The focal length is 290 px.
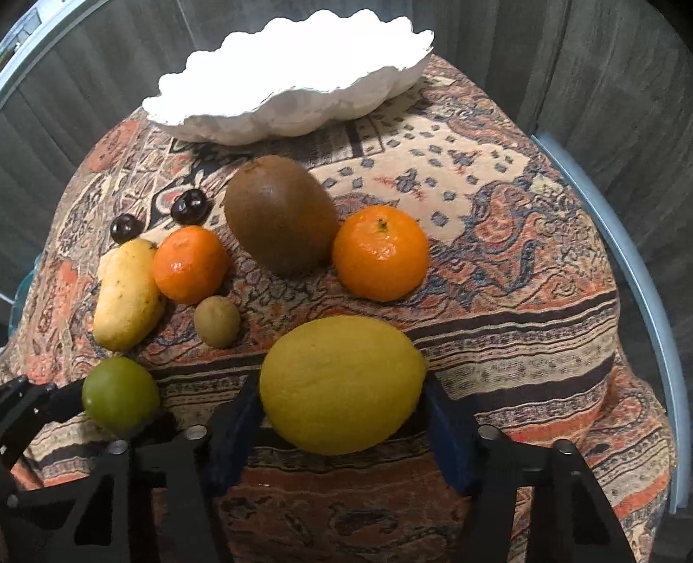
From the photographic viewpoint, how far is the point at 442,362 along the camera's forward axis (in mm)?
129

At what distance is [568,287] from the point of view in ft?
0.454

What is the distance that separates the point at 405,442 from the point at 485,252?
0.370ft

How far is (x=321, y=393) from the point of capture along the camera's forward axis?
0.085 meters

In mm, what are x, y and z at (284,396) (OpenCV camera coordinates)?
(-21, 38, 88)

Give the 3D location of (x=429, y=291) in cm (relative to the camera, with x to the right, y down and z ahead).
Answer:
(4.4, 0.5, 14.7)

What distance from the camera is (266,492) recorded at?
108mm

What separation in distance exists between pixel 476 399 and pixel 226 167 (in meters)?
0.243

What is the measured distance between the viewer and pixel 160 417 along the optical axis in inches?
4.36

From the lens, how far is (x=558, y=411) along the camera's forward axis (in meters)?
0.110

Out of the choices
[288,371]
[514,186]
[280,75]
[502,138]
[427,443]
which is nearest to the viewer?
[288,371]

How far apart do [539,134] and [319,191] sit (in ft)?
1.225

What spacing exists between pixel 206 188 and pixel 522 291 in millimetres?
236

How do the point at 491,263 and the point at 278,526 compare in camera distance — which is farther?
the point at 491,263

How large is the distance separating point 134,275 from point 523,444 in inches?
7.93

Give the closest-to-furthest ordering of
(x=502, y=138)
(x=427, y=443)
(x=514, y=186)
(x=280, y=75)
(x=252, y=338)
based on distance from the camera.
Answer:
(x=427, y=443), (x=252, y=338), (x=514, y=186), (x=502, y=138), (x=280, y=75)

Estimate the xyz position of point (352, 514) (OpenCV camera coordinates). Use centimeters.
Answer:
(0.3, 10.8, 10.0)

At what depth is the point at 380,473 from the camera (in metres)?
0.109

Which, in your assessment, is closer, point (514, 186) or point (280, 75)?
point (514, 186)

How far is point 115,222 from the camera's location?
175mm

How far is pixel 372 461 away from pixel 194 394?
0.101m

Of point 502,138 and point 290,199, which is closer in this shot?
point 290,199

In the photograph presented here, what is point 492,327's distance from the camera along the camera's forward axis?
0.134 m
